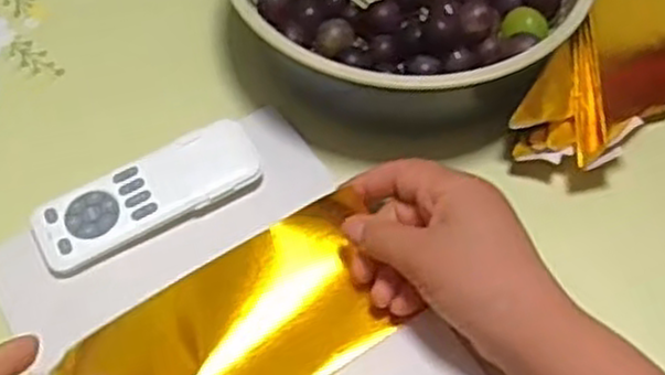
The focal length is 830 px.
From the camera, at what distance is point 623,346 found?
1.212 feet

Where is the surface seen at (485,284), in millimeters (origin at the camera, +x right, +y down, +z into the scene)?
(69, 43, 376)

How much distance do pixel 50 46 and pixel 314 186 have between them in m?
0.21

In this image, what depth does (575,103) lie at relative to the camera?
484 millimetres

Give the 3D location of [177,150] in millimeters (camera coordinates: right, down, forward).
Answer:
(-90, -22, 487)

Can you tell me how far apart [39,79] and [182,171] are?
137 millimetres

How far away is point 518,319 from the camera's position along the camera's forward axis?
0.37 m

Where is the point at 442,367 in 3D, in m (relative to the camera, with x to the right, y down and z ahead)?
(0.056, 0.091, 0.426)

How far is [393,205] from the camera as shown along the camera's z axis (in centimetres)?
45.2

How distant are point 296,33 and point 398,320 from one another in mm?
193

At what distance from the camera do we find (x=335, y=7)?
54.3 cm

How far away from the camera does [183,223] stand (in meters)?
0.47

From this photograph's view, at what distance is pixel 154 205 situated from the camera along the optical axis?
1.537 ft

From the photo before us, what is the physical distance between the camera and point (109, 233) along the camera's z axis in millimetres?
462

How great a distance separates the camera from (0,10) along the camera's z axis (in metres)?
0.57
